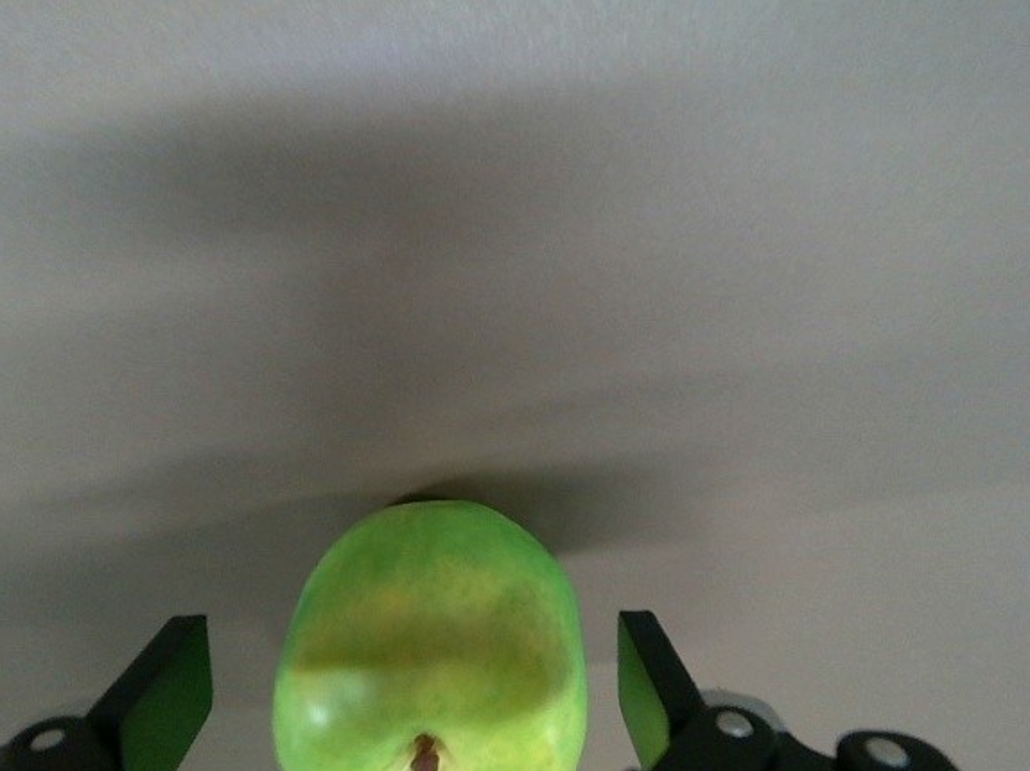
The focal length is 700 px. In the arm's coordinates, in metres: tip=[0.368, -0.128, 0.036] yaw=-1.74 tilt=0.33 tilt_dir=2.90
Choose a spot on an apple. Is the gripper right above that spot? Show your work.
Apple: at (429, 660)
Spot straight below the gripper: (414, 626)
Error right in the picture ≈ 0.005 m
Error up in the picture ≈ 0.003 m
Picture right, in the arm's axes = (cos(yaw), sin(yaw)) = (cos(-1.74), sin(-1.74)) = (-0.168, -0.986)
Picture up, in the arm's axes = (-sin(yaw), cos(yaw)) = (0.986, -0.168)
Move = error right · picture right + error up · picture up = 0.005 · (-0.168, -0.986) + 0.003 · (0.986, -0.168) = (0.002, -0.005) m
Goal = tip + move = (0.368, -0.128) + (0.002, -0.005) = (0.370, -0.133) m
Length of the move = √(0.002² + (-0.005)²) = 0.005 m
Lined up (within 0.02 m)? 0.005 < 0.02, so yes
